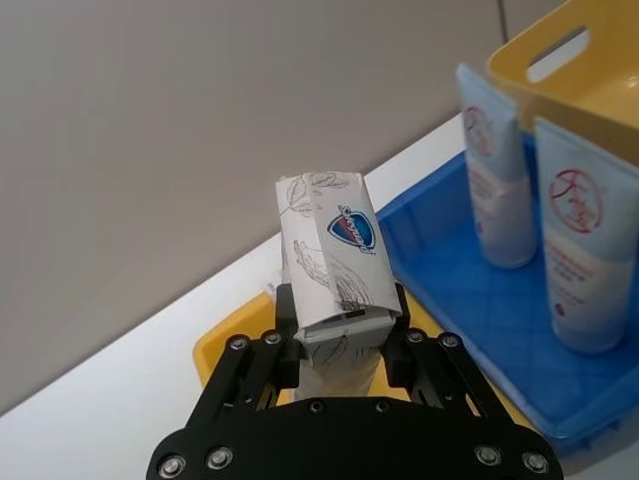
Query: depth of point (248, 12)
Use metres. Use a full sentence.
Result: In this image, the depth of point (248, 12) is roughly 0.444 metres.
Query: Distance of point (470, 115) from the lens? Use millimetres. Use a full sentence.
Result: Measured from the camera, point (470, 115) is 319 millimetres away.
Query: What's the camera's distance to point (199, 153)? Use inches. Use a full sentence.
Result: The camera is separated from point (199, 153) by 19.2 inches.
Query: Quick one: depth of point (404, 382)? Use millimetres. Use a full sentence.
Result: The distance between the lens and point (404, 382) is 155 millimetres.
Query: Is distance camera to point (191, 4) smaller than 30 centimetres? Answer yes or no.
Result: no
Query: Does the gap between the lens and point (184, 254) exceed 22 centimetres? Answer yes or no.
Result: yes
